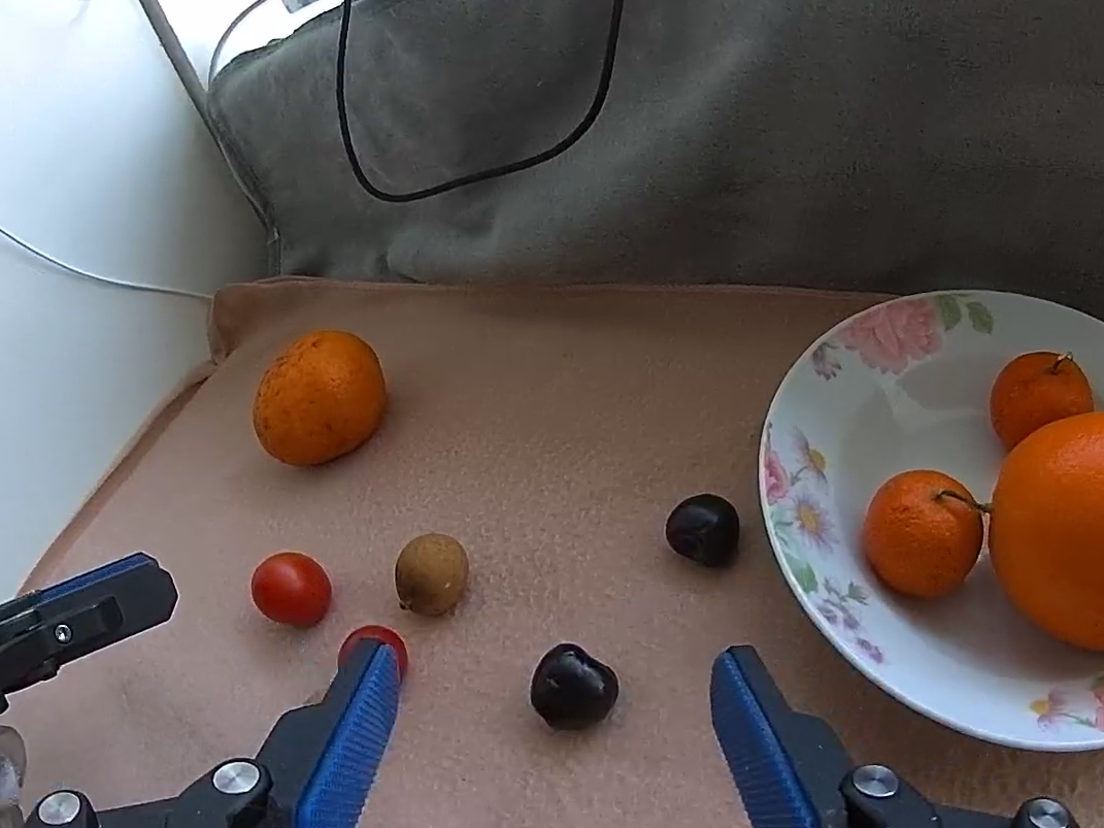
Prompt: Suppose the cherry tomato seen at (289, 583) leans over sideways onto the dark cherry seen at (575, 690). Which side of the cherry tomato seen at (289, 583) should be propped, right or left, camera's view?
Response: Right.

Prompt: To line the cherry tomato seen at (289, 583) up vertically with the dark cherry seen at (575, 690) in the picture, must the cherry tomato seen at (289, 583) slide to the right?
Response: Yes.

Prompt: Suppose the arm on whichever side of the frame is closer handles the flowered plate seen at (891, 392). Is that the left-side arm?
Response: No.

